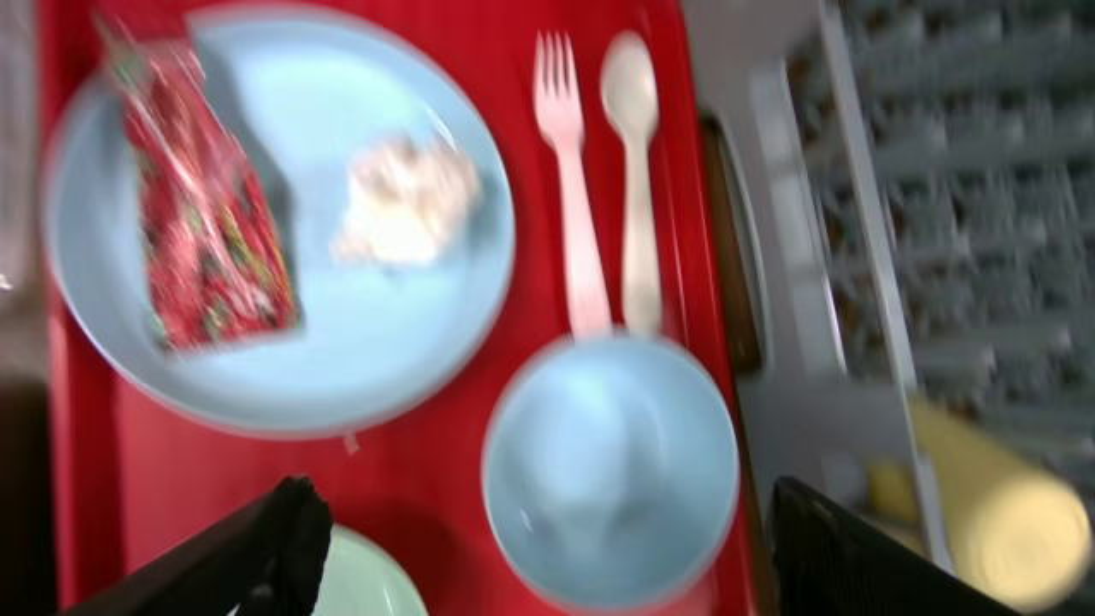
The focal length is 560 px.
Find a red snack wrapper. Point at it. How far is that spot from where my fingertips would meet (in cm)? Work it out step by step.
Where the fingertips would meet: pixel (544, 505), depth ~ 9.5 cm
Red snack wrapper: pixel (214, 264), depth ~ 23.2 cm
Ahead = object depth - fingertip depth = 23.2 - 9.5 = 13.7 cm
Right of the fingertips ~ -14.0 cm
Down from the fingertips ~ -5.3 cm
Straight-line distance = sqrt(ahead**2 + right**2 + down**2) = sqrt(13.7**2 + (-14.0)**2 + (-5.3)**2) = 20.3 cm
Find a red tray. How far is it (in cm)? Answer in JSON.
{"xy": [154, 473], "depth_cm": 22.9}
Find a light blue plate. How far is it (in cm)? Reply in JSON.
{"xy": [325, 86], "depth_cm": 26.0}
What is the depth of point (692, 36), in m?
0.303
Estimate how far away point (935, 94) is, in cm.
36.5
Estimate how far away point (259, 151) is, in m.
0.251
